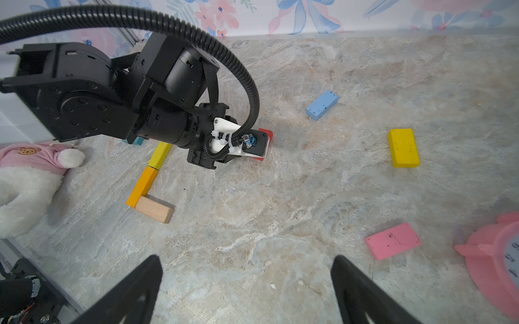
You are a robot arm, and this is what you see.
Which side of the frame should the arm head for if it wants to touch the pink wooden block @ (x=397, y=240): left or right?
right
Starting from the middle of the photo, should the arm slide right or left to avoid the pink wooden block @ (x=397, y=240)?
left
